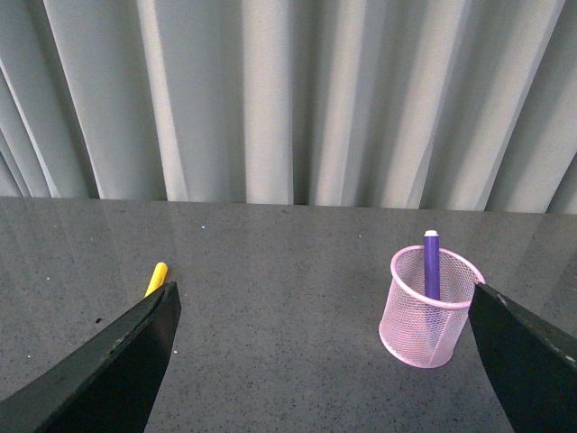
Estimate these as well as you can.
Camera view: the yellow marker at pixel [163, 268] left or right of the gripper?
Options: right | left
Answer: left
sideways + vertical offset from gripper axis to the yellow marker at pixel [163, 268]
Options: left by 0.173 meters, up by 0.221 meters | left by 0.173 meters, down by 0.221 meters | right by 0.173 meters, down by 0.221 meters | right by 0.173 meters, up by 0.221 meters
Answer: left by 0.173 meters, down by 0.221 meters
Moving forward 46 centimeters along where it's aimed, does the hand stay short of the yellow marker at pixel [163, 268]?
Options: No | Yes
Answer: No
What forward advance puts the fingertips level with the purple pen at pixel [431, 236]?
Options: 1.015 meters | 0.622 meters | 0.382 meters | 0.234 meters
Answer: 0.234 meters
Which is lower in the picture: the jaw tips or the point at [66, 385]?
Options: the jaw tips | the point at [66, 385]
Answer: the point at [66, 385]
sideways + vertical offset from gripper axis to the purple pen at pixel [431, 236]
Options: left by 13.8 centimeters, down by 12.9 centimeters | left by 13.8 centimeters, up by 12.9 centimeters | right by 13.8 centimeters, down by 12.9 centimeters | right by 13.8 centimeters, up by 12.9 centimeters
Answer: right by 13.8 centimeters, down by 12.9 centimeters
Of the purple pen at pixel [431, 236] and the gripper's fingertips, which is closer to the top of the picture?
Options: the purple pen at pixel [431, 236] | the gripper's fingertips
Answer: the purple pen at pixel [431, 236]
